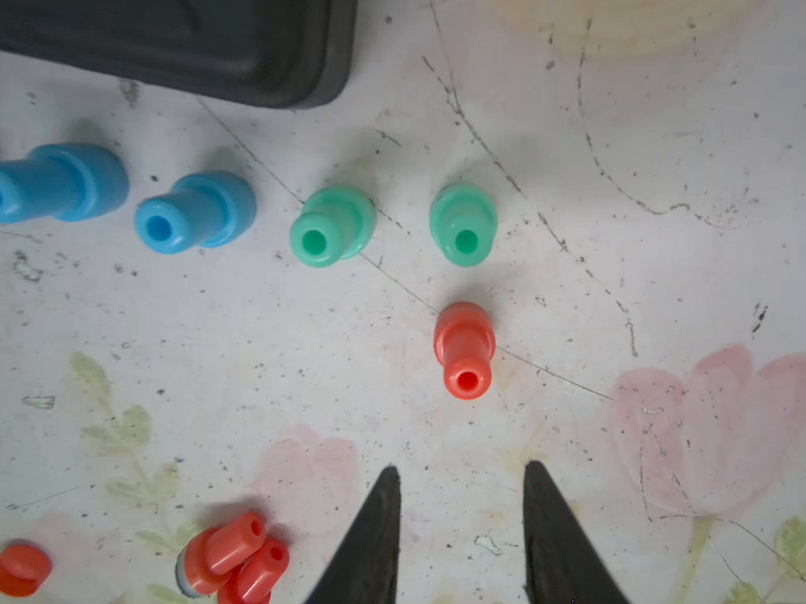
Prompt: Is the target, the red disc cap at (17, 571), left or right of where the fingers are? Format: JSON
Response: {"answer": "left"}

Prompt: How much more must the gripper move forward for its fingers to be level with the red disc cap at (17, 571)? Report lengths in m. Format: JSON
Response: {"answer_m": 0.054}

